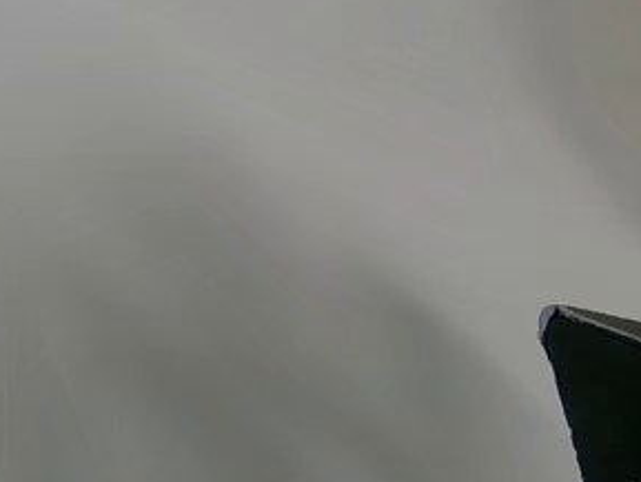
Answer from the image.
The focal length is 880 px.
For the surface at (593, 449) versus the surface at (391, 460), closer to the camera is the surface at (593, 449).
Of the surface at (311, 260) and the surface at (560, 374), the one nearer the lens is the surface at (560, 374).
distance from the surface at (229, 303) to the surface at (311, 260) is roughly 1.9 cm
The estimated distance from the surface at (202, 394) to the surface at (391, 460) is 3.8 cm.
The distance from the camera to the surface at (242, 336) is 17.2 cm.
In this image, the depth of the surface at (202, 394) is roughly 16.6 cm.
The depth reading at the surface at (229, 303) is 17.6 cm.
